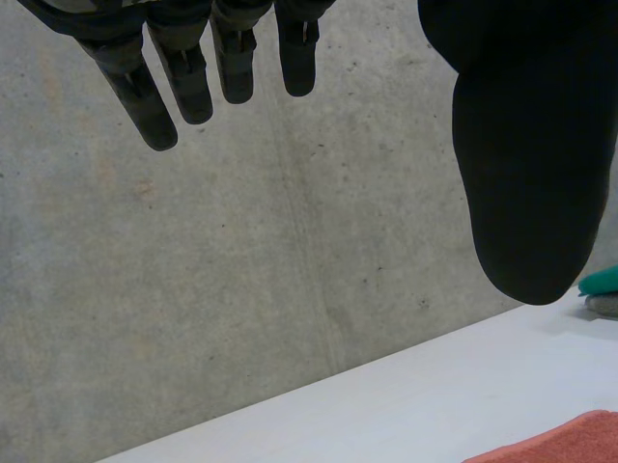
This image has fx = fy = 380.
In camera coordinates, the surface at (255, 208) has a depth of 68.5 cm.
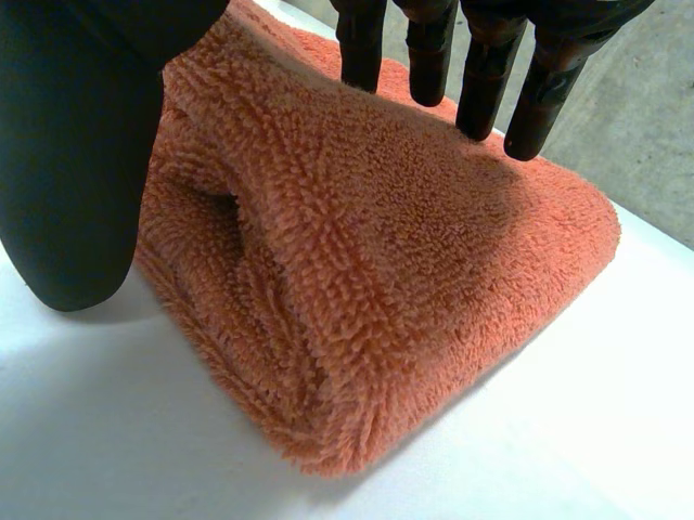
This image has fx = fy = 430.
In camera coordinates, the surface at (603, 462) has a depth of 13.3 cm.
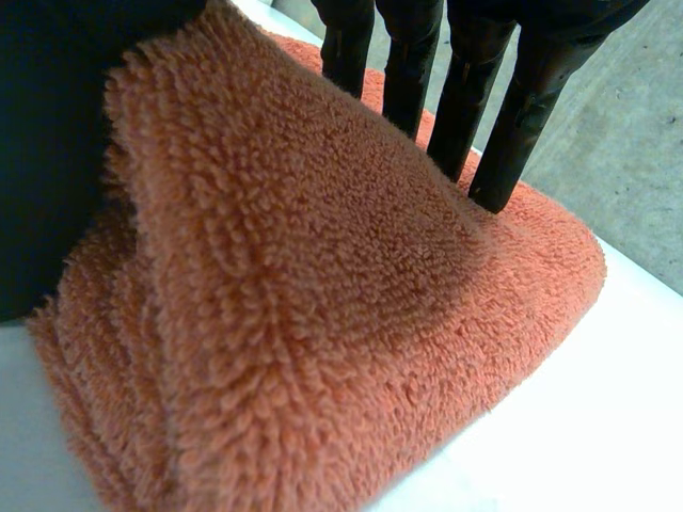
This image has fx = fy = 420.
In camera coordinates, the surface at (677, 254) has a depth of 50.4 cm.
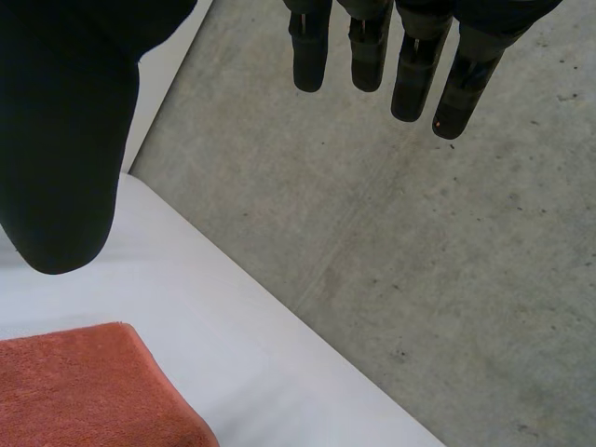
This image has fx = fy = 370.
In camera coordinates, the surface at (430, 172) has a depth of 64.4 cm.
